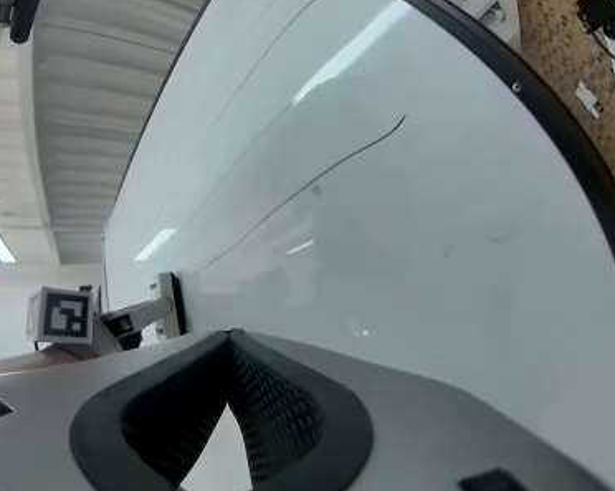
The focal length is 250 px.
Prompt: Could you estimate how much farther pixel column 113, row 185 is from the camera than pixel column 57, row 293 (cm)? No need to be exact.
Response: About 207 cm

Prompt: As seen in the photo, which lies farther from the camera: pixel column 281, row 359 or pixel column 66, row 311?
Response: Pixel column 66, row 311

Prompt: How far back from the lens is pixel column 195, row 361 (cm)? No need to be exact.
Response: About 8 cm

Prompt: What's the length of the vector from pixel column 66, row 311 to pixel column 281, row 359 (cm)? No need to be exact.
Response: About 28 cm

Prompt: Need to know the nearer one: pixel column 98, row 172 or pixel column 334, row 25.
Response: Pixel column 334, row 25

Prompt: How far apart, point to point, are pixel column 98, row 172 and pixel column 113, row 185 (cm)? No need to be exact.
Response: About 30 cm

